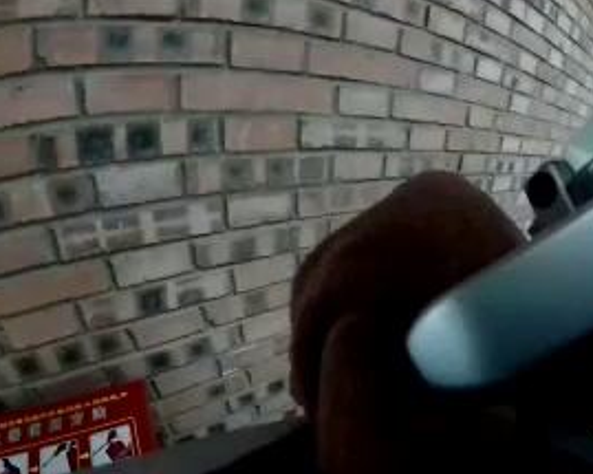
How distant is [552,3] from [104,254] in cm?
123.1

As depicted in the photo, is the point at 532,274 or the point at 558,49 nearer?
the point at 532,274

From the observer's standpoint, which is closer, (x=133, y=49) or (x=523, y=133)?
(x=133, y=49)

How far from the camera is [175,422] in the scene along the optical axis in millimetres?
642

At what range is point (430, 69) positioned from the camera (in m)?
0.61

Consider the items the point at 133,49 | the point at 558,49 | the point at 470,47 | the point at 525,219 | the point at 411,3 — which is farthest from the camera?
the point at 525,219

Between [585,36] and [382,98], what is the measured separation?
3.276 feet

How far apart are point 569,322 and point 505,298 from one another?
19 mm

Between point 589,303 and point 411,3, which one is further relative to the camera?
point 411,3

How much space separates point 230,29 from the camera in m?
0.44

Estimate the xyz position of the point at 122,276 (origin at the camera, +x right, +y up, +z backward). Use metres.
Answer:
(-0.263, -0.055, -0.504)

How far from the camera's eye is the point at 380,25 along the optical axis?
0.53m

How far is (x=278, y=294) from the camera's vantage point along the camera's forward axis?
25.63 inches

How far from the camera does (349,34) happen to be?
0.51 meters

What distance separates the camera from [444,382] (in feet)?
0.24

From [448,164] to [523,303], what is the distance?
751 mm

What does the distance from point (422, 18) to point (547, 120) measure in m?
0.68

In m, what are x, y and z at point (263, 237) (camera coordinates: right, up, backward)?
(-0.057, 0.000, -0.591)

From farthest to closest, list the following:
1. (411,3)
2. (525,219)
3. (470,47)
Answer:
(525,219), (470,47), (411,3)

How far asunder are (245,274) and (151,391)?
0.931 ft

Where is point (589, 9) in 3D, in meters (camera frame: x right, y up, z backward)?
(0.966, 0.872, -0.761)

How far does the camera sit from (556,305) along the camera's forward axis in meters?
0.07

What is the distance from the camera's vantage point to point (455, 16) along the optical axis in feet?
1.89
